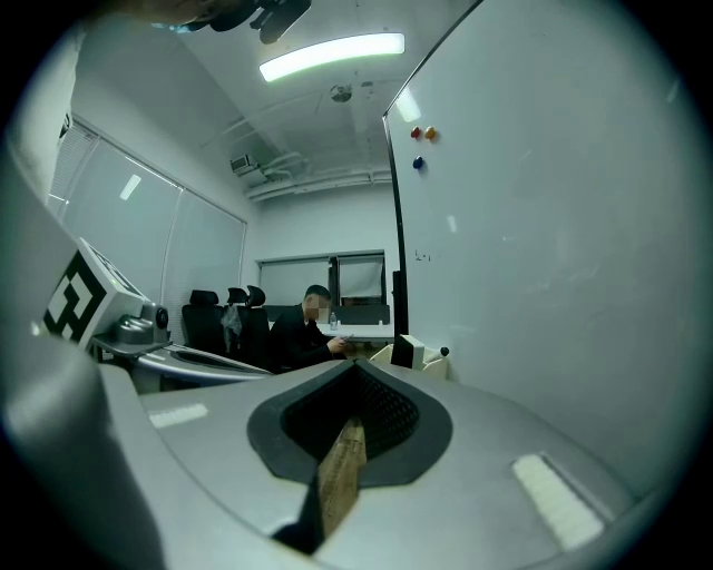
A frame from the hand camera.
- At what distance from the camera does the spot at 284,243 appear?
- Its depth is about 254 centimeters.
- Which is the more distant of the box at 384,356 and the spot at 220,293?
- The spot at 220,293.
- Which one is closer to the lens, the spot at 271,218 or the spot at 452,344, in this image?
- The closer one is the spot at 452,344.
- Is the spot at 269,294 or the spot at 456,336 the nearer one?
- The spot at 456,336, it seems.
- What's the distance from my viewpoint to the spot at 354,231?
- Depth: 239 centimeters.
